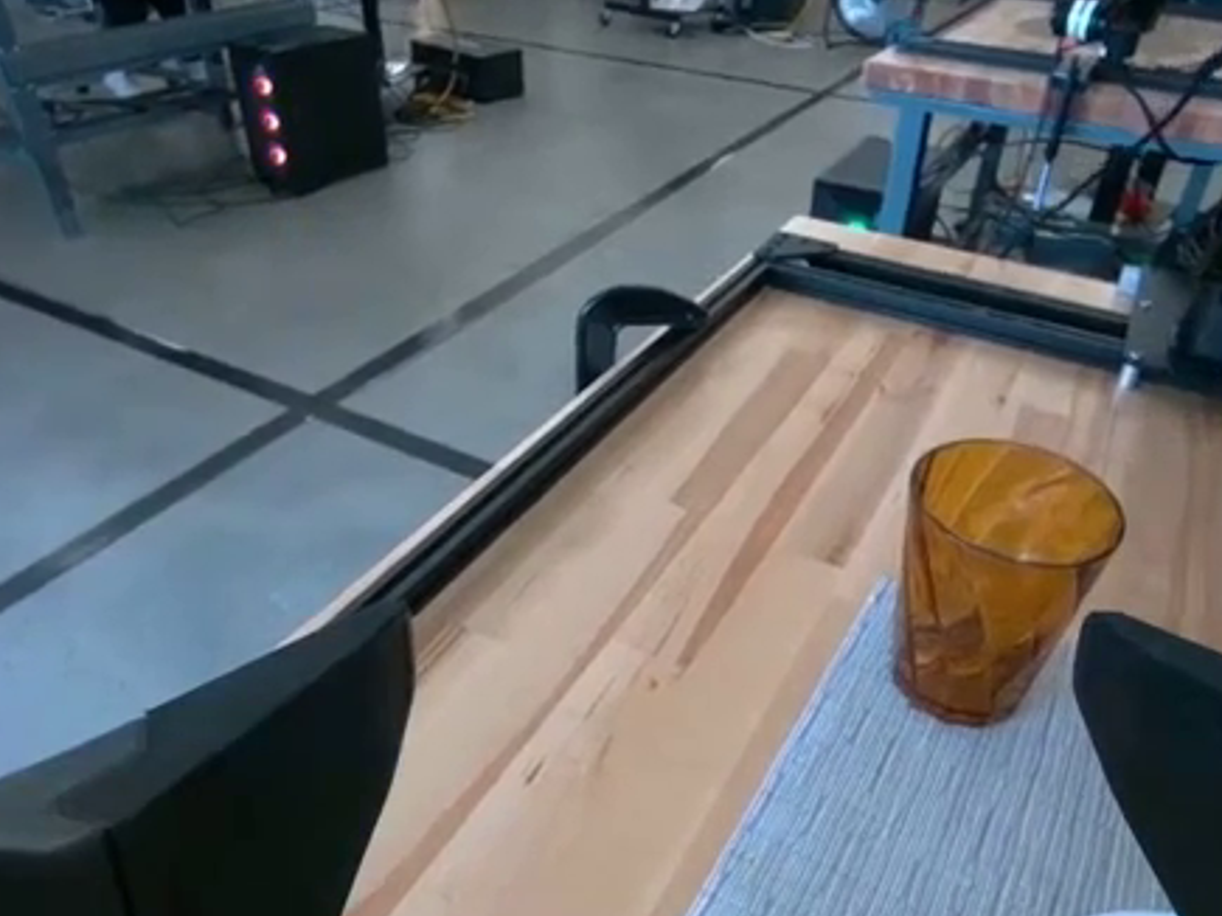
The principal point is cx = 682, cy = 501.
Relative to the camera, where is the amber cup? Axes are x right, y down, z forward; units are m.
(0.163, 0.012, 0.442)
